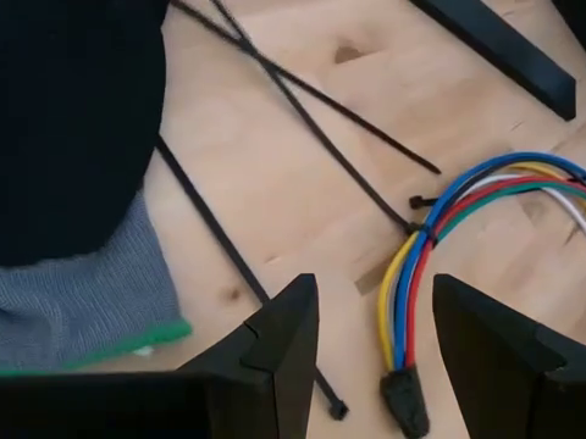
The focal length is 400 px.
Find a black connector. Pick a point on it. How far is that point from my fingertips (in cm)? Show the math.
Where the fingertips would meet: at (380, 293), depth ≈ 11.0 cm
Black connector: at (402, 388), depth ≈ 21.1 cm
Forward = object depth - fingertip depth = 21.1 - 11.0 = 10.1 cm
Right of the fingertips ≈ 2.1 cm
Down from the fingertips ≈ 6.9 cm
Total distance = sqrt(forward^2 + right^2 + down^2) = sqrt(10.1^2 + 2.1^2 + 6.9^2) = 12.4 cm
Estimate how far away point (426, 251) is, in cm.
24.2
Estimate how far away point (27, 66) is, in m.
0.155
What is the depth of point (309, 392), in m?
0.090
